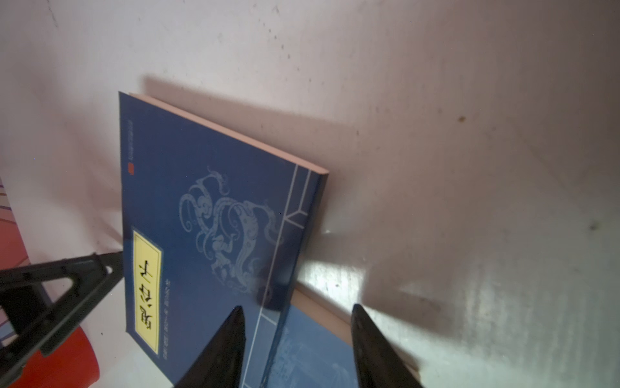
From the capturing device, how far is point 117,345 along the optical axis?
25.5cm

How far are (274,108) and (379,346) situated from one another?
9.7 cm

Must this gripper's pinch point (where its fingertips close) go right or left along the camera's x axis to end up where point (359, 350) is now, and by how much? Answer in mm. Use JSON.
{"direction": "right", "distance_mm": 22}

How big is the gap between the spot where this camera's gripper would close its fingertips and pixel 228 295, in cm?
4.7

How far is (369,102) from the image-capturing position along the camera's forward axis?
0.085 m

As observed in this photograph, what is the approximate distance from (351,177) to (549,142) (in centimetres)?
6.2

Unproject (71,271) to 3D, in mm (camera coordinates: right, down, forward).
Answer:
(-148, 47, 140)

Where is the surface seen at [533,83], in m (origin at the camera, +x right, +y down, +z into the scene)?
(0.070, -0.031, 0.065)

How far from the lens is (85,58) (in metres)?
0.162

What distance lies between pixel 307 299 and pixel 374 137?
0.277ft

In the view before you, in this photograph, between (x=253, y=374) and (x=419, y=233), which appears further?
(x=253, y=374)

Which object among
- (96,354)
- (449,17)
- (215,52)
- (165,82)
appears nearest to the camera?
(449,17)

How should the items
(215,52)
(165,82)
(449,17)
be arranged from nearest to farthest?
(449,17) < (215,52) < (165,82)

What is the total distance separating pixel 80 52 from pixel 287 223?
0.683ft

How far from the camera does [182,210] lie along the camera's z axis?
0.408 feet

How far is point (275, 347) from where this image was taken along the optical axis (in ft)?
0.393

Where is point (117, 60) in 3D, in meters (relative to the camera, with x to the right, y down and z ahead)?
(-0.124, -0.084, 0.146)

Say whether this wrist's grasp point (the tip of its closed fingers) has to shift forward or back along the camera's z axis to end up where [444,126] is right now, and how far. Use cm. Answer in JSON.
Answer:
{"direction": "back", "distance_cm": 1.9}

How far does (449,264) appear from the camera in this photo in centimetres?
8.5

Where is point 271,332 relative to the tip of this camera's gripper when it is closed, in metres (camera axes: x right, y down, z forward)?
(-0.016, 0.015, 0.016)

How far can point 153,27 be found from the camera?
12.6 centimetres

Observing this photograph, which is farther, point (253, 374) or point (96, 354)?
point (96, 354)

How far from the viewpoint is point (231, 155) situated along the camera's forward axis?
0.325ft

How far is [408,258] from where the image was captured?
0.091 metres

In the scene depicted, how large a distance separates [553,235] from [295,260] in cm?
8.9

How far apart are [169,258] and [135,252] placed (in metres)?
0.041

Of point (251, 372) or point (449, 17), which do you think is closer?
point (449, 17)
